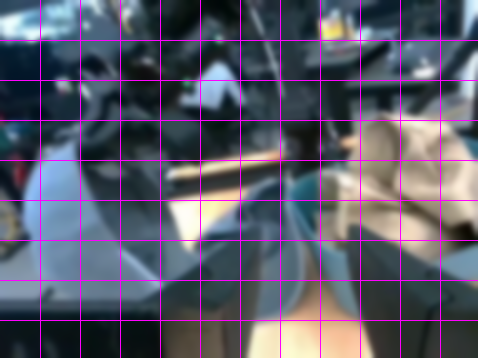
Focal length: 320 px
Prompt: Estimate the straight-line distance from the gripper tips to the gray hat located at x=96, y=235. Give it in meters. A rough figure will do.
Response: 0.21 m

